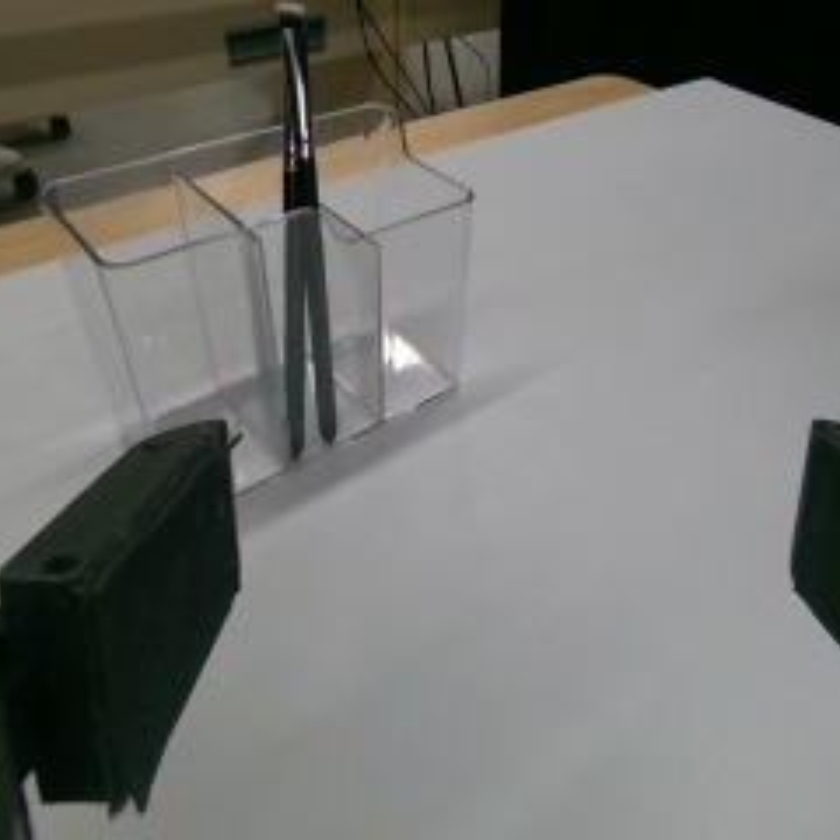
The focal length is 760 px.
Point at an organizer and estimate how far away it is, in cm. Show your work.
Pixel: (173, 218)
Edge pixels: (235, 137), (343, 444)
Size in the image = √((343 - 235)² + (444 - 137)²) = 325 px
Actual size ≈ 11.5 cm
Distance from the camera = focal length × actual size / size in the image = 760 × 11.5 / 325 = 26.9 cm
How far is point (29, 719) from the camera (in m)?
0.066
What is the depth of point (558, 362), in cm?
33.5
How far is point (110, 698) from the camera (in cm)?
6.7
